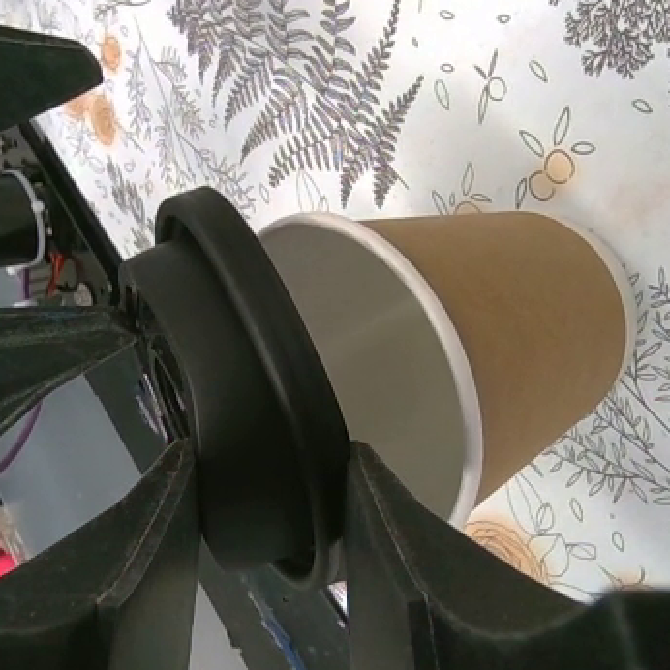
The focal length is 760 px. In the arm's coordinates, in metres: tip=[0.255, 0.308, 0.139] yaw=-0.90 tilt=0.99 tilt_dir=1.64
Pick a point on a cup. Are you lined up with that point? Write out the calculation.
Cup: at (471, 332)
Where the gripper would land if lowered straight down: (611, 328)
Offset right in the picture ≈ 0.010 m (measured parallel to the ground, though from here the point appears left of the landing spot)
Offset up in the picture ≈ 0.019 m
Picture right, in the arm's axes = (cos(yaw), sin(yaw)) = (cos(-0.90), sin(-0.90)) = (0.622, -0.783)
Picture up, in the arm's axes = (-sin(yaw), cos(yaw)) = (0.783, 0.622)
Move = offset right · picture right + offset up · picture up = 0.010 · (0.622, -0.783) + 0.019 · (0.783, 0.622) = (0.021, 0.004) m
Target = tip + move = (0.255, 0.308) + (0.021, 0.004) = (0.276, 0.312) m
Distance to move = √(0.021² + 0.004²) = 0.021 m
Lined up (within 0.02 m)? 0.021 ≥ 0.02, so no
